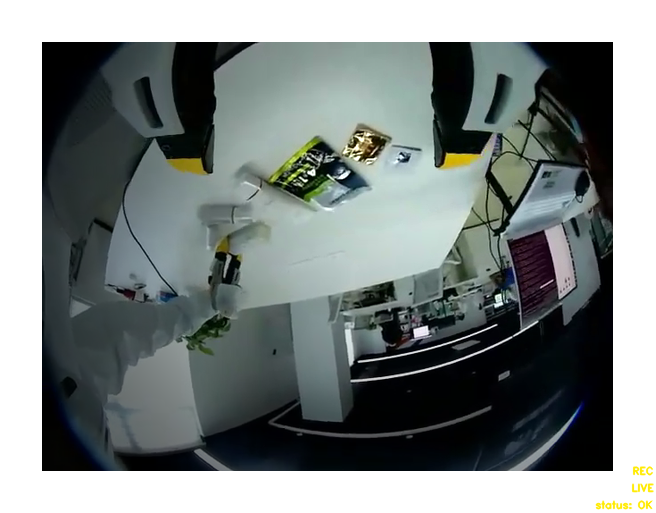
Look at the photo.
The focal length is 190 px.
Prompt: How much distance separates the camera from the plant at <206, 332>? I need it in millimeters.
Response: 835

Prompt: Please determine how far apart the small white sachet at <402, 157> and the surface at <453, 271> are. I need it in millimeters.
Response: 2605

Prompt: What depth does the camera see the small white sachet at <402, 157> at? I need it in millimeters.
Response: 285

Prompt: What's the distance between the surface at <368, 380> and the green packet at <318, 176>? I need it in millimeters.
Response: 5211

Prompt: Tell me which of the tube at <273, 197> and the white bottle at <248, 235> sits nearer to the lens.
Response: tube

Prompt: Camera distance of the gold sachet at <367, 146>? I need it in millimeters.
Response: 264

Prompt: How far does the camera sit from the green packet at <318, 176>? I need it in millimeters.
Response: 311

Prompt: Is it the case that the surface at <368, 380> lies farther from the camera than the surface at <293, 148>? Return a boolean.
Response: True

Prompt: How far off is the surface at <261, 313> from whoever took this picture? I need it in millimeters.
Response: 3273

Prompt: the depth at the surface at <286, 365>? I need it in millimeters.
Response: 3427

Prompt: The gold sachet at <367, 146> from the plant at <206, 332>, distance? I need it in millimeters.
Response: 1085

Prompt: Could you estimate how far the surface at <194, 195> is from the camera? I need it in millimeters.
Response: 296

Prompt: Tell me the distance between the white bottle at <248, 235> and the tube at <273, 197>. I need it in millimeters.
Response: 146

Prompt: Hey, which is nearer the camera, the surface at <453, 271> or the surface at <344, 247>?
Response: surface at <344, 247>

